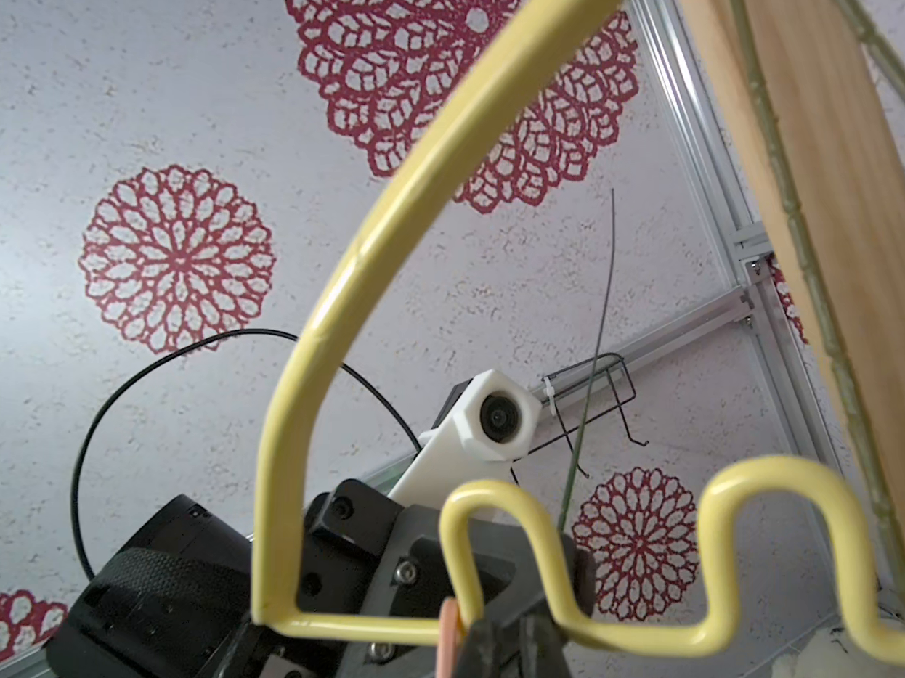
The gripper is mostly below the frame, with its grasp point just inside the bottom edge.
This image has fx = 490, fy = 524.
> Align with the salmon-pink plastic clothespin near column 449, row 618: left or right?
left
